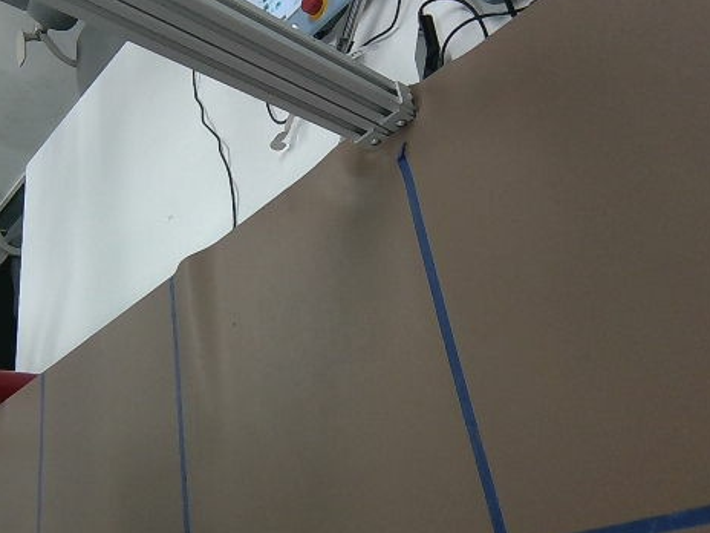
**By what amount is the point at [280, 463] deeper than the point at [704, 69] (inches)? Round it.**
9 inches.

**what depth is the point at [394, 204] at
In inches, please. Round it.**
26 inches.

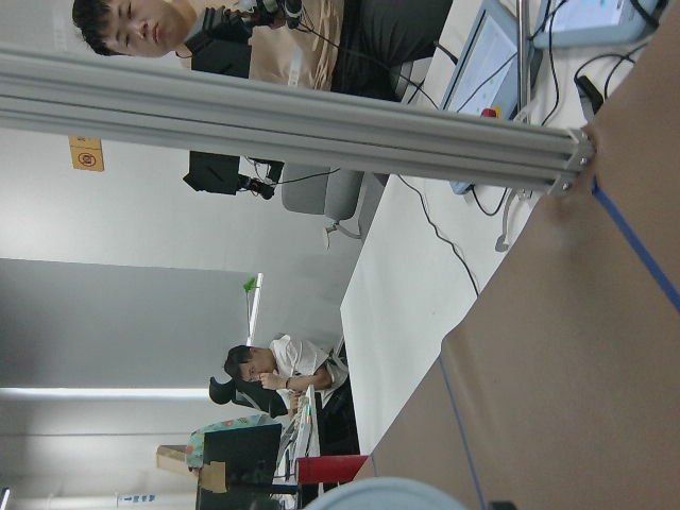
**what depth is the point at [202, 141] at
In inches, please. Round it.**
17 inches.

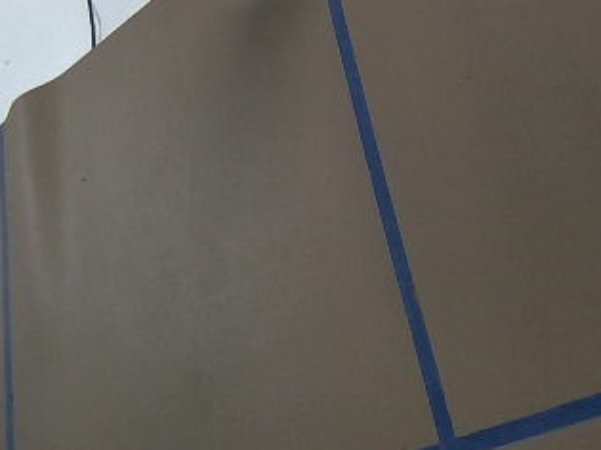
**what depth is the point at [102, 285] at
In inches, please. Round it.**
27 inches.

